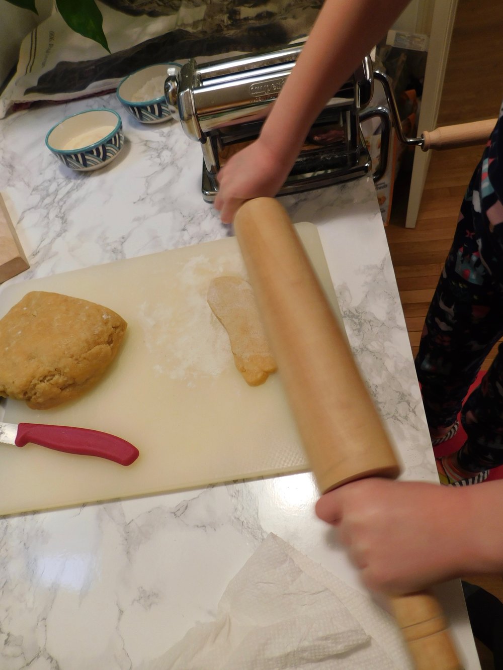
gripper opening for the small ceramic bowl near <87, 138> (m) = 0.090
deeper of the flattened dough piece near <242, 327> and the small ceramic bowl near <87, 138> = small ceramic bowl
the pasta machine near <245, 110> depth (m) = 0.541
